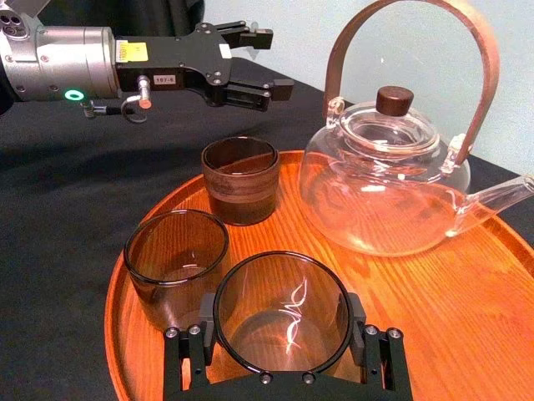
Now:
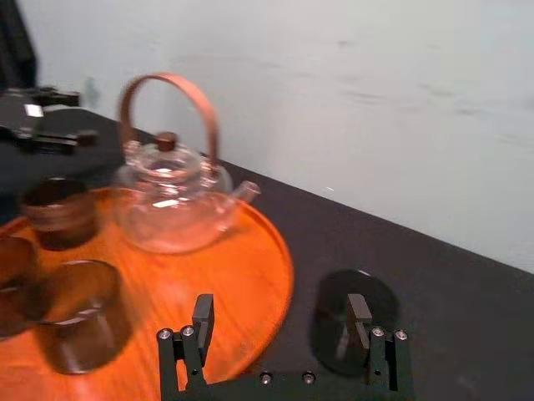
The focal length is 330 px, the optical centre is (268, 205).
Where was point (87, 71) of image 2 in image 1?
[249, 12]
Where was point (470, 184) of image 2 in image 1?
out of view
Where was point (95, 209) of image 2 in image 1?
[279, 178]
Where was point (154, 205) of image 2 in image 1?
[362, 187]
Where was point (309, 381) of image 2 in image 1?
on the gripper
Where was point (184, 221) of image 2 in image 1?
[400, 212]
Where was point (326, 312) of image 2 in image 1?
out of view
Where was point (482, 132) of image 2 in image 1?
out of view
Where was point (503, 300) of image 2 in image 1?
out of view
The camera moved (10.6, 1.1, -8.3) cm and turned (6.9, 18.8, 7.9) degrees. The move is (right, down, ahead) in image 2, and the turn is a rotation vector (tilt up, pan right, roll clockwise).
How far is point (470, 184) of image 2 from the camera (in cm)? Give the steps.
Same point in image 1: out of view, so can't triangulate
Depth by eye ≈ 41.0 cm
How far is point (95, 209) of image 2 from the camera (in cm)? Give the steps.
Same point in image 1: (279, 178)
Lens distortion: small
With the camera's turn undone = (279, 178) rotated by (-6.9, -18.8, -7.9) degrees = (167, 224)
Shift in x = 167 − 95 = 72 px
Pixels from centre = 167 − 268 = -101 px
Depth = (focal length × move right − pixels from centre × move ahead) ÷ shift = (330 × 10.6 − (-101) × (-8.3)) ÷ 72 = (3498 − 838.3) ÷ 72 = 2659.7 ÷ 72 = 36.9 cm
